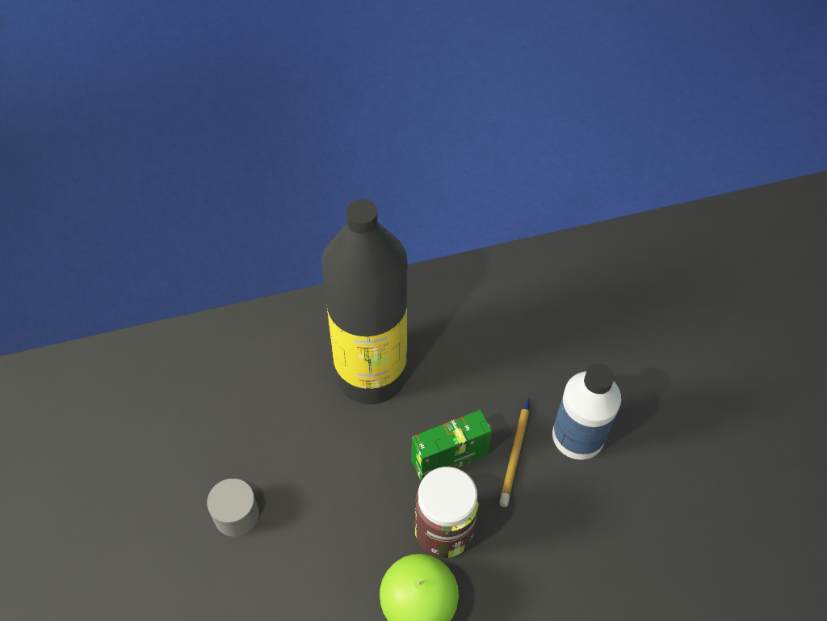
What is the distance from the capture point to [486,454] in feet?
3.524

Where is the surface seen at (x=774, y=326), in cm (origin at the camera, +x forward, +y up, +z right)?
(118.1, -2.0, 46.4)

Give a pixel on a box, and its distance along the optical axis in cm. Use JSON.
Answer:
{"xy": [451, 444], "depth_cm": 101.3}

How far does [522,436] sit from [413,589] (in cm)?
24.7

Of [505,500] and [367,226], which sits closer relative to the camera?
[367,226]

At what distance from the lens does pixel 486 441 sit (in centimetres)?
104.0

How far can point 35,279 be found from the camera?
209.3 centimetres

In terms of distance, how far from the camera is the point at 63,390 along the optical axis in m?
1.120

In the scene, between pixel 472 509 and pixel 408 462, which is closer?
pixel 472 509

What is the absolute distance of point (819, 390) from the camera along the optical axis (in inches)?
44.45

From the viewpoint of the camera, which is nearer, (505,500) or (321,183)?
(505,500)

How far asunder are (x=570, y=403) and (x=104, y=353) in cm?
57.9

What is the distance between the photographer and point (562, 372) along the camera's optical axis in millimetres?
1140

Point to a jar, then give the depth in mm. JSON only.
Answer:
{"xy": [446, 512], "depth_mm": 924}

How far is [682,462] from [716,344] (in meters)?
0.176

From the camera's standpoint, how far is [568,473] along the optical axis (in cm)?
106.6

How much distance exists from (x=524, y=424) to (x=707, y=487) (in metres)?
0.221

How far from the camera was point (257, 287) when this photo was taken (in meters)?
2.086

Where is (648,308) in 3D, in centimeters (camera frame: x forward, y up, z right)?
(119.4, 0.3, 30.6)
